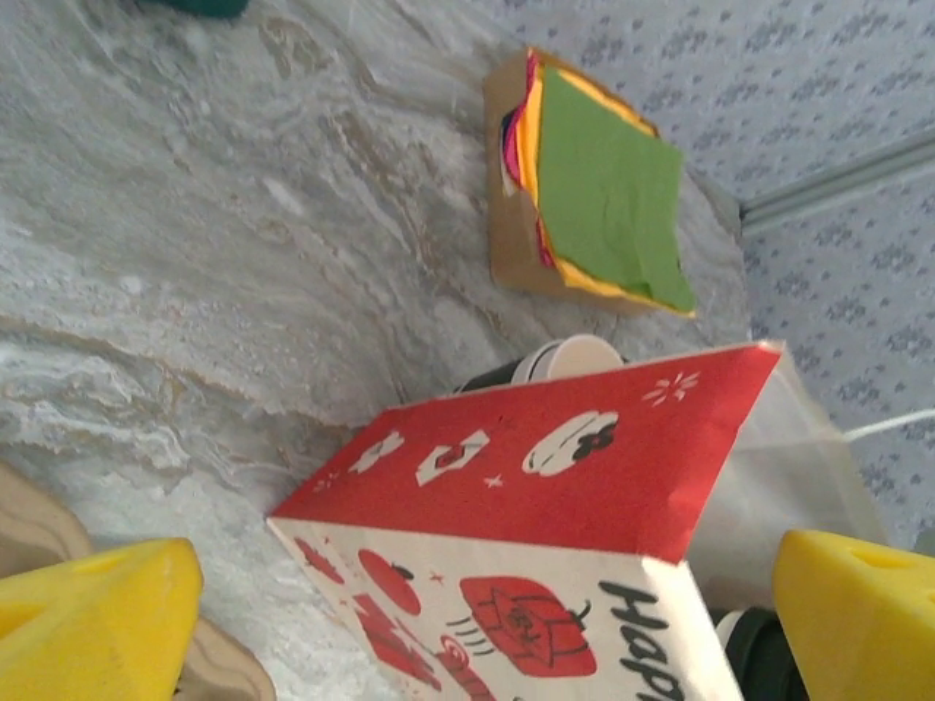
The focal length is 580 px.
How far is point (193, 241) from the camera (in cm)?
34.1
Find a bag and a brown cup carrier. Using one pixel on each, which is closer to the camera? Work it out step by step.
Bag: pixel (494, 536), depth ≈ 19.2 cm
Brown cup carrier: pixel (40, 533), depth ≈ 23.1 cm
Compare the depths: 19.2 < 23.1
Answer: bag
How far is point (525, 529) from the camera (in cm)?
18.5
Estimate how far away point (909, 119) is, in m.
0.71
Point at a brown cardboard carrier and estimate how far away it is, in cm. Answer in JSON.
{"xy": [517, 269], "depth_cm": 47.4}
